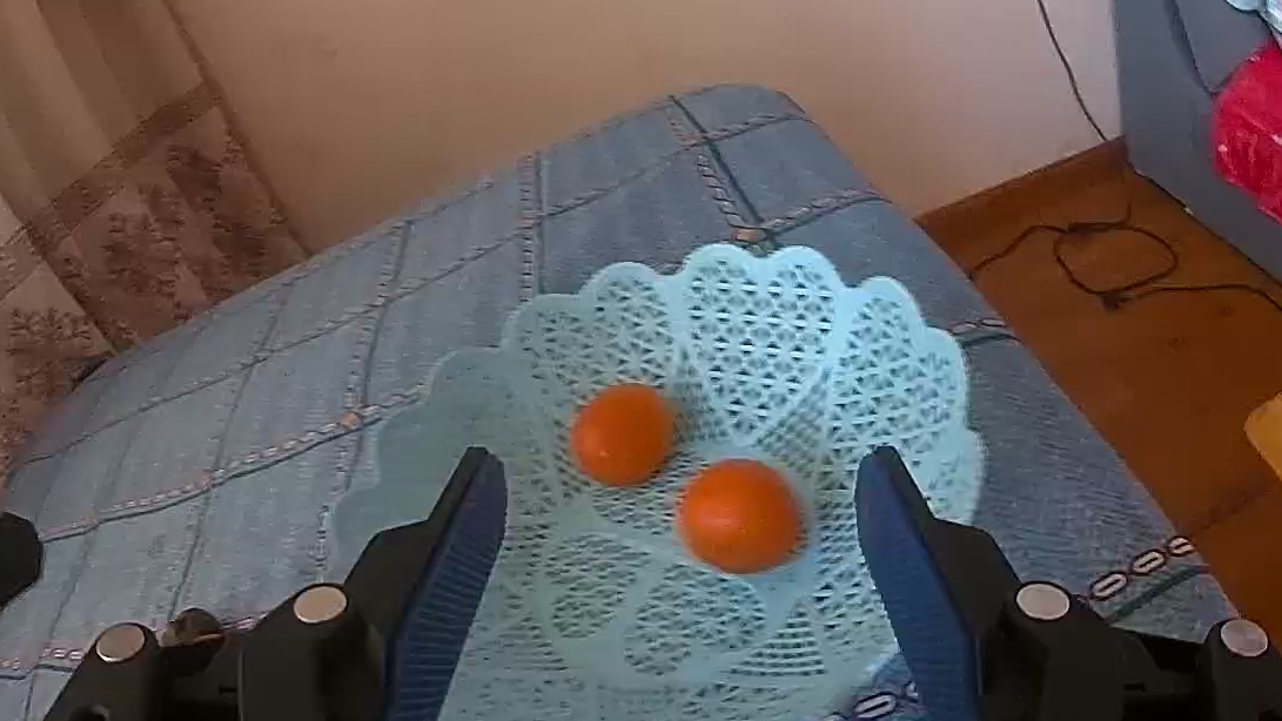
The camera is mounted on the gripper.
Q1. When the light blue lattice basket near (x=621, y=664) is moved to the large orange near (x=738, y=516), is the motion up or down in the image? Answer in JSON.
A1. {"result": "up"}

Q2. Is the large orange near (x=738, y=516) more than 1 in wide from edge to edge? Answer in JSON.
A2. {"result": true}

